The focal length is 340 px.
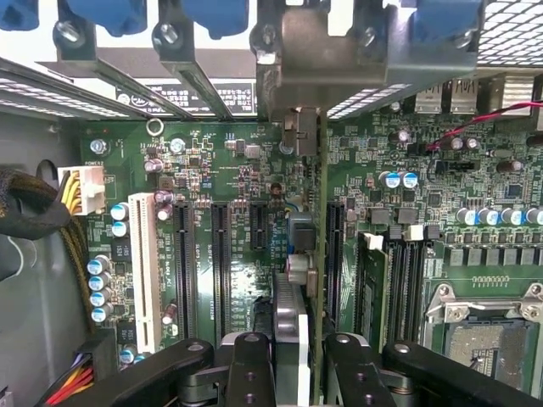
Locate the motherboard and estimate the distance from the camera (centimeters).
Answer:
(237, 170), 18.0 centimeters

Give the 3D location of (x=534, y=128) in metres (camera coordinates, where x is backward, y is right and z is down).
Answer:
(-0.155, 0.124, -0.037)

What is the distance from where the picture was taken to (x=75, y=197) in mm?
153

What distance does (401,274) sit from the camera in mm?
188

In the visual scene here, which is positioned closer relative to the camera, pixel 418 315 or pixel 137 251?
pixel 137 251

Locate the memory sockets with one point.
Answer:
(399, 281)

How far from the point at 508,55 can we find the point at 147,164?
16.4 centimetres

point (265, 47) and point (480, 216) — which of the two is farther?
point (480, 216)

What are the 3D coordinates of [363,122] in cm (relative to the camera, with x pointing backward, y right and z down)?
(-17.8, 5.0, -4.5)

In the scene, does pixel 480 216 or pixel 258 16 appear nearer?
pixel 258 16

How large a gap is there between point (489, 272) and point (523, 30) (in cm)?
13.9

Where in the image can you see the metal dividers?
[195,80]

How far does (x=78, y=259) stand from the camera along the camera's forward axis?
0.177m

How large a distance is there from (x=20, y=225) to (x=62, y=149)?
6.3 centimetres

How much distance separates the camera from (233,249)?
0.185 meters

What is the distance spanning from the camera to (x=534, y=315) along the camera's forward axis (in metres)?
0.194

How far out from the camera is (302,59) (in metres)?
0.073

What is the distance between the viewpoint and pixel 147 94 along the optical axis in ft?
0.365

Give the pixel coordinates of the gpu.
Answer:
[305, 254]

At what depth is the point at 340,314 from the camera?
192mm

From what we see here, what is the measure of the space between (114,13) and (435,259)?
191mm
